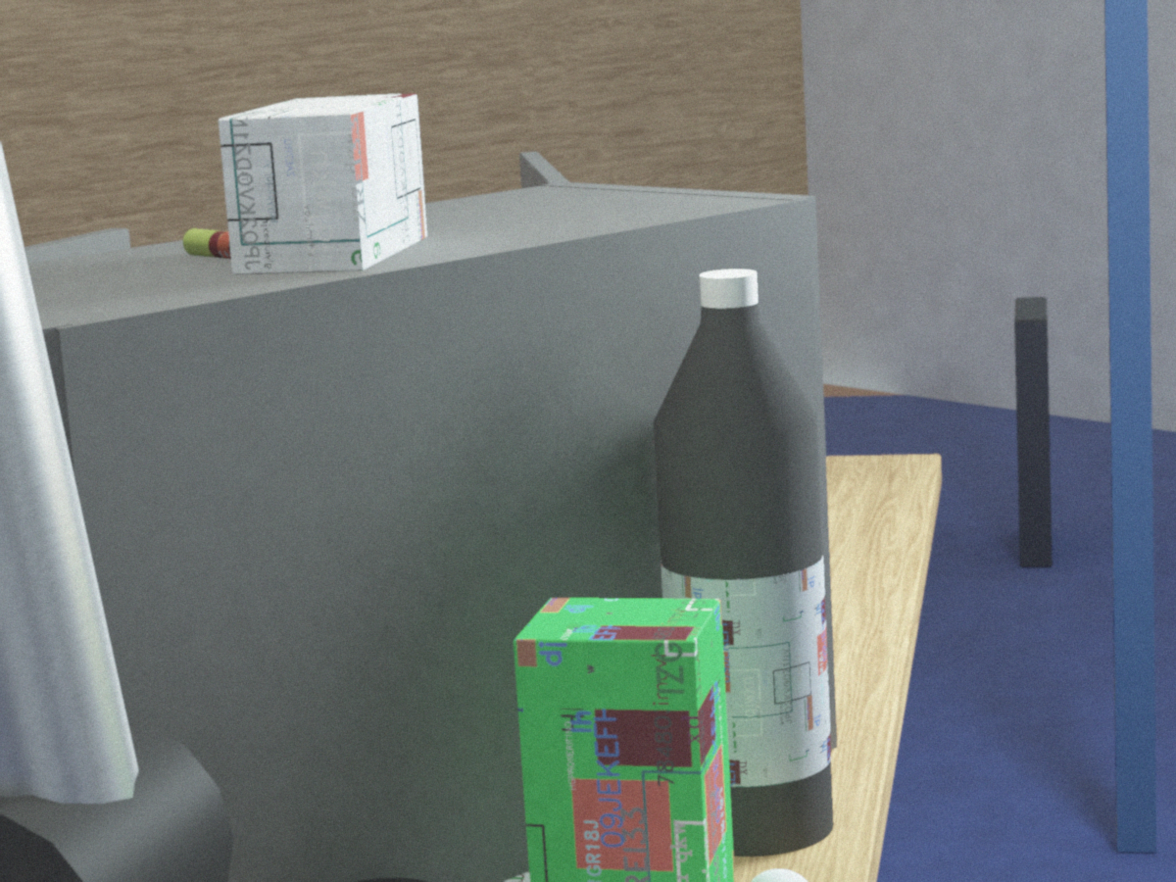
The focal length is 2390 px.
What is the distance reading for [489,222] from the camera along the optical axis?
1.353 metres

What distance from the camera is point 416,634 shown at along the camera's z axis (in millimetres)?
1217

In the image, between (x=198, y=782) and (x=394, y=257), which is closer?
(x=198, y=782)

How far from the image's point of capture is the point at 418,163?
128.9 cm

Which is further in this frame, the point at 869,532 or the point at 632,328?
the point at 869,532

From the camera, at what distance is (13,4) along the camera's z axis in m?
4.340

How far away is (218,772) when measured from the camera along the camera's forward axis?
1.145 metres

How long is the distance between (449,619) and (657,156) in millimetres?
4272

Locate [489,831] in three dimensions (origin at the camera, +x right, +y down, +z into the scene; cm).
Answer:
(-5.2, 20.7, 126.6)

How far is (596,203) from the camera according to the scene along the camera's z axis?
1.418 meters

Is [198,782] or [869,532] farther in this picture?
[869,532]

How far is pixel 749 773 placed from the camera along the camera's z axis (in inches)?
50.36

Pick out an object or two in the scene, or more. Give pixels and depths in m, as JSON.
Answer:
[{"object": "bottle", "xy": [752, 560], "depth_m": 1.255}]

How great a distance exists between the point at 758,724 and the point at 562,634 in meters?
0.204

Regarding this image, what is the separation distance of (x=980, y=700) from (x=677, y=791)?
241.2cm

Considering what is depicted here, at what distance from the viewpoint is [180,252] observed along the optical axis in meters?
1.306

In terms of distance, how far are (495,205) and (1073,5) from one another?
3.889m

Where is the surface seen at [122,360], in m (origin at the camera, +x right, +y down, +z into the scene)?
(-0.211, -0.037, 1.083)
